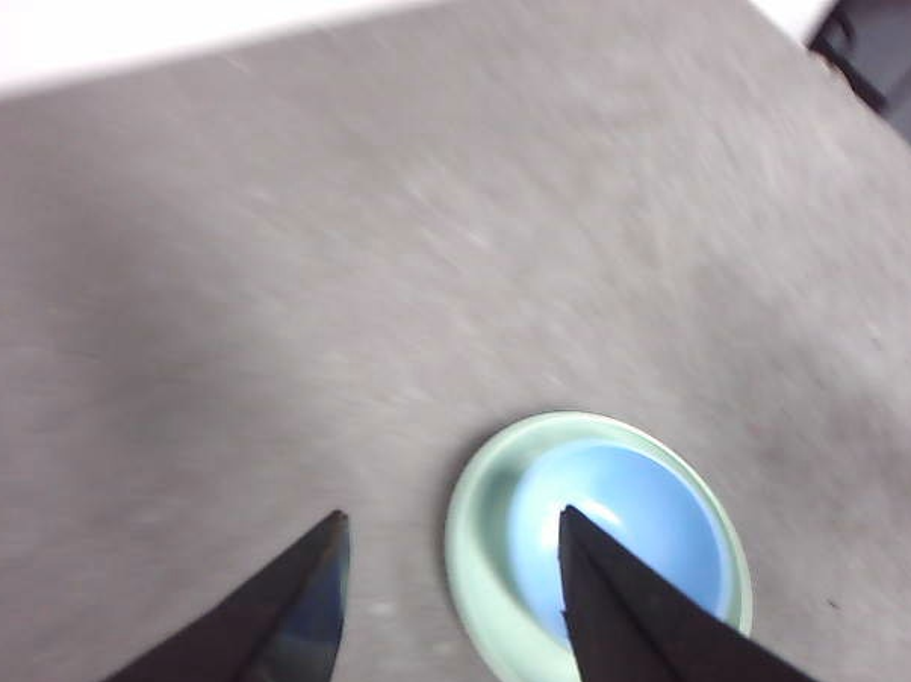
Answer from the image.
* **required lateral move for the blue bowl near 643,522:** right
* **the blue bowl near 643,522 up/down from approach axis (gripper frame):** down: 189 mm
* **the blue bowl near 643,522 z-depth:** 459 mm
